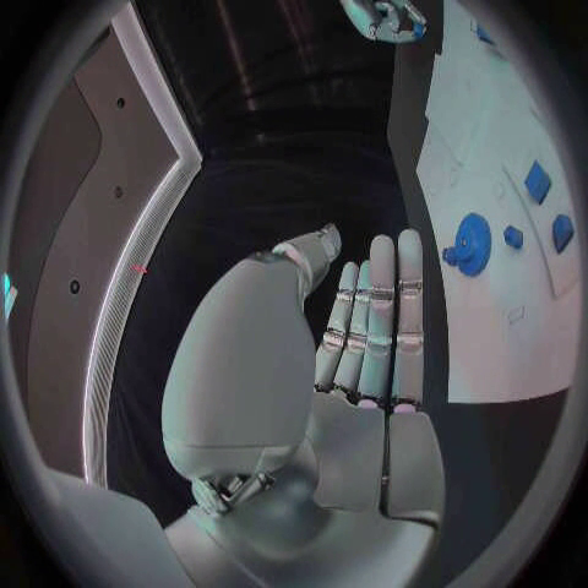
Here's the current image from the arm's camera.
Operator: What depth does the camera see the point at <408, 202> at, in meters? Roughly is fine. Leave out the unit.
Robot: 0.38
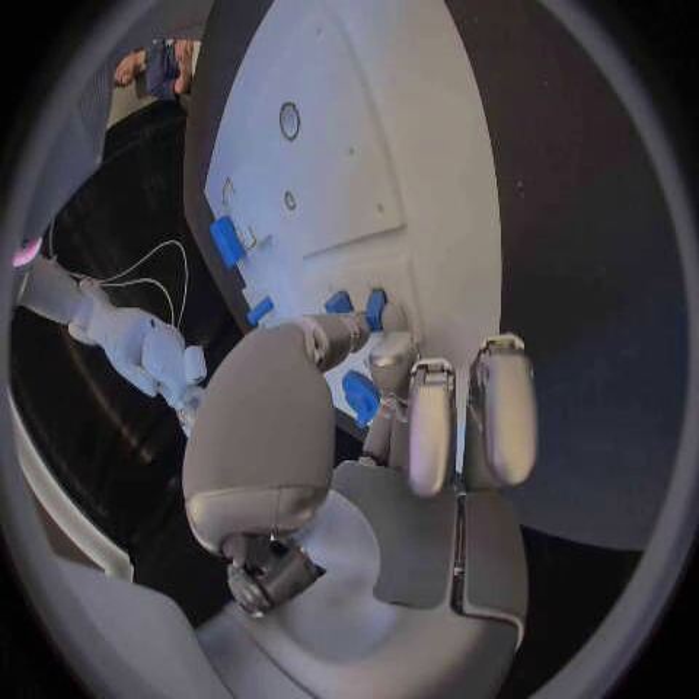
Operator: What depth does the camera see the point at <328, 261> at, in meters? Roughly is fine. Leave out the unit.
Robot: 0.16
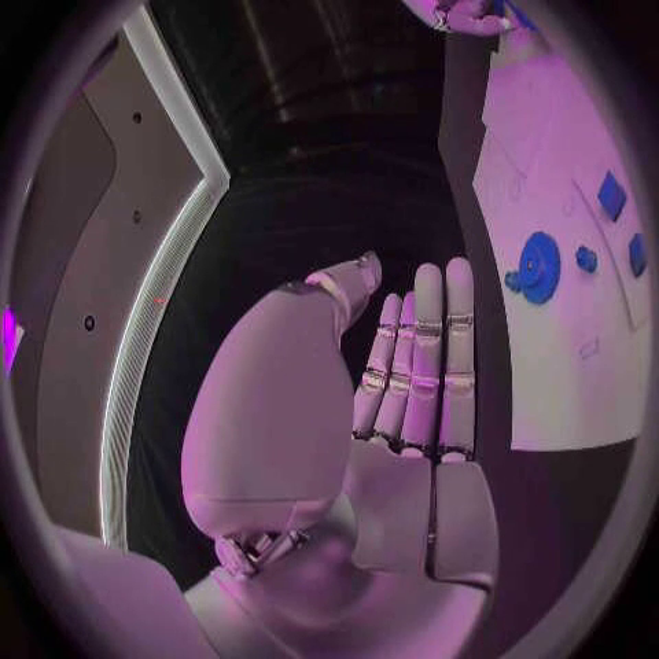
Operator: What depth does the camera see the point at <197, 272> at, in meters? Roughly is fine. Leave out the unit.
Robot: 1.10
